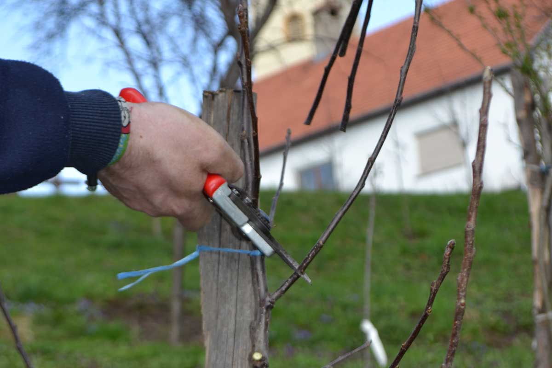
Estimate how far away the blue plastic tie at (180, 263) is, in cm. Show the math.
Endpoints: (118, 289), (260, 252)
Real size ≈ 13.7 cm
Size in the image = √((260 − 118)² + (289 − 252)²) = 147 px
Focal length ≈ 1330 px
Depth = focal length × real size / size in the image = 1330 × 13.7 / 147 = 124.0 cm
